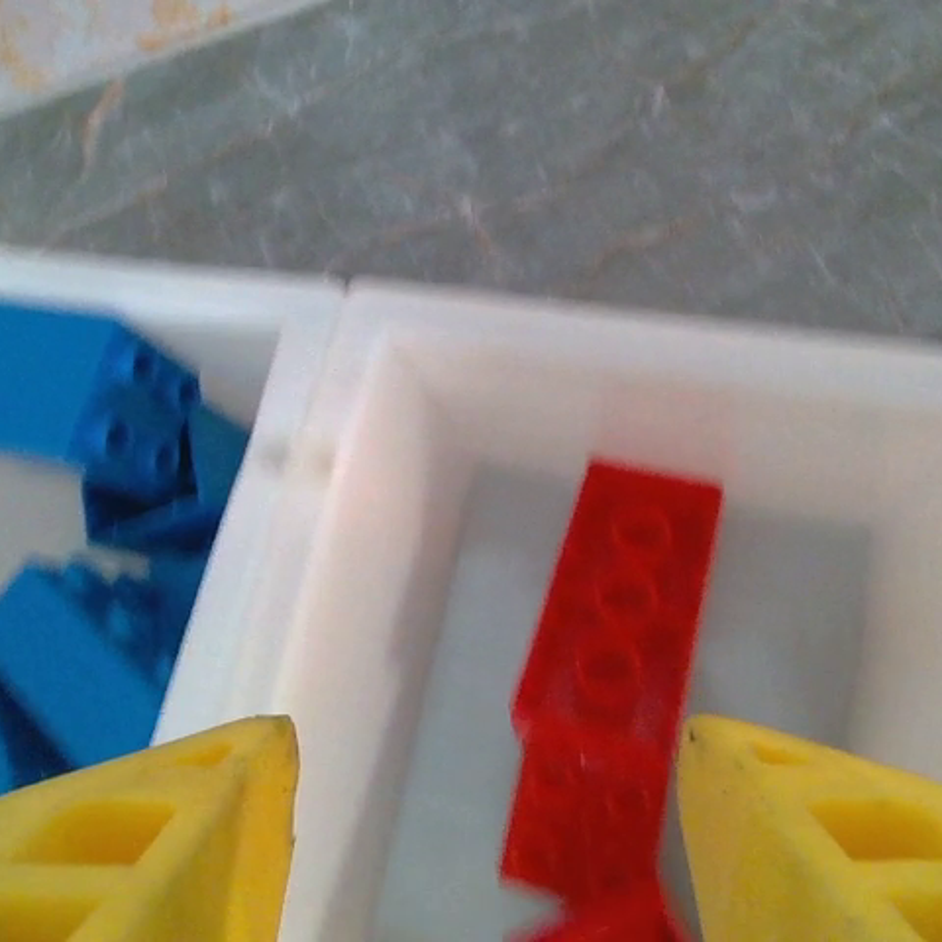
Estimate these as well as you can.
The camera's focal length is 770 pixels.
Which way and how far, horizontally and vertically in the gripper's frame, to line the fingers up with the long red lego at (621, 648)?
0.026 m right, 0.028 m down
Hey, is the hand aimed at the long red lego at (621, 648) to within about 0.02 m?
no
